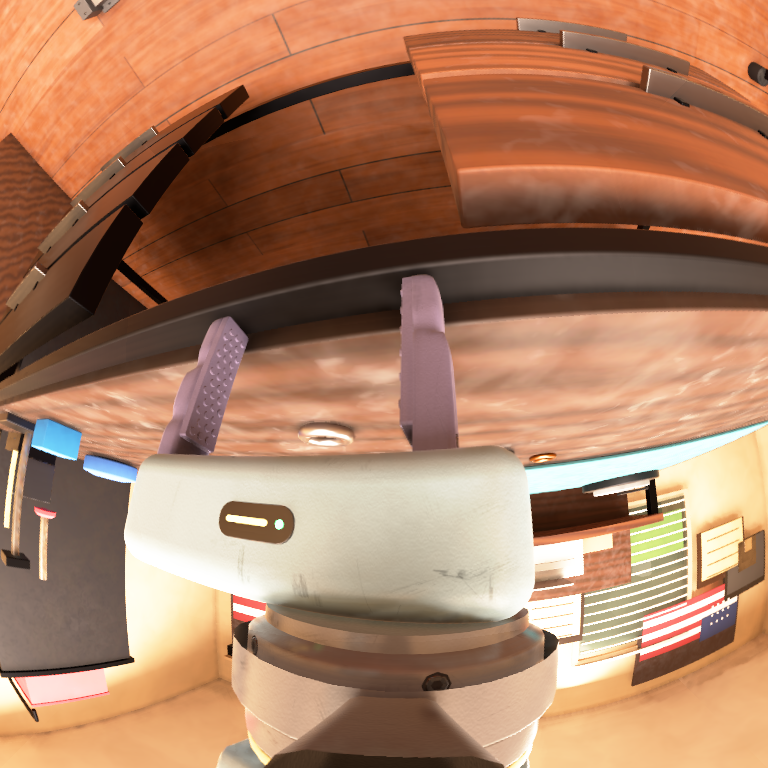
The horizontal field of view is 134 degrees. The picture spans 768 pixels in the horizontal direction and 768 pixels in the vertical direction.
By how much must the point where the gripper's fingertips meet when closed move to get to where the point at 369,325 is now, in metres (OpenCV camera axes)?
(-0.013, 0.009, 0.011)

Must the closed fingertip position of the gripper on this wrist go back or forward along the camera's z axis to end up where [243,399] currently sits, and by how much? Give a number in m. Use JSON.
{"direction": "forward", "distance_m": 0.075}

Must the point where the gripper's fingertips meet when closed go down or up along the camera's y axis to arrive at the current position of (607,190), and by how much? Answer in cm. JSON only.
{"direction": "up", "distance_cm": 5.8}

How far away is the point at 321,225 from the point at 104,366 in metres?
1.02

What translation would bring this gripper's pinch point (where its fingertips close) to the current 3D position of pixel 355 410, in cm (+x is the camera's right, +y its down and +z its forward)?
(-2.5, 4.8, 9.0)

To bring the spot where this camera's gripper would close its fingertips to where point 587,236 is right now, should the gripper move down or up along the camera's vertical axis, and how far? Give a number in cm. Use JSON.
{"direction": "up", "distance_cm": 2.0}

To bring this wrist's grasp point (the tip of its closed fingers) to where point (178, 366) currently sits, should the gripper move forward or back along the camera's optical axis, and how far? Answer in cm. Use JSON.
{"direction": "forward", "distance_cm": 3.3}

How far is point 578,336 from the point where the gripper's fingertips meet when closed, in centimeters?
7.5

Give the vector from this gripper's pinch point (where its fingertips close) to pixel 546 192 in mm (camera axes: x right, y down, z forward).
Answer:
(66, -54, 4)

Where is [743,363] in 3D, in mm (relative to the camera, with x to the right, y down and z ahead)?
(253, -14, 131)

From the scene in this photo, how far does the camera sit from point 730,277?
82 mm

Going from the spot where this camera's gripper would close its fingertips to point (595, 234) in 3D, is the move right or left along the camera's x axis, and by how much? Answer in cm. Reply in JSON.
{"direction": "right", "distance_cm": 6.8}

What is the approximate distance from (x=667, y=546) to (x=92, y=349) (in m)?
3.08

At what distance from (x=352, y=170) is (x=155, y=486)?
1013mm

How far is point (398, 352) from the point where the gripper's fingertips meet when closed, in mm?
29

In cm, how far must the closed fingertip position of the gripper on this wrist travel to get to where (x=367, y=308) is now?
1.8

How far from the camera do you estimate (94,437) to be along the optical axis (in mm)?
353

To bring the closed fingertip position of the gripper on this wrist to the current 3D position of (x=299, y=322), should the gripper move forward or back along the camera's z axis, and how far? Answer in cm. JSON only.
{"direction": "forward", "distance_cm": 1.9}

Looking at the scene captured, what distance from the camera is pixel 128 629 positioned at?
138.8 centimetres

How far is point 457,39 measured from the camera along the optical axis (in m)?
0.26
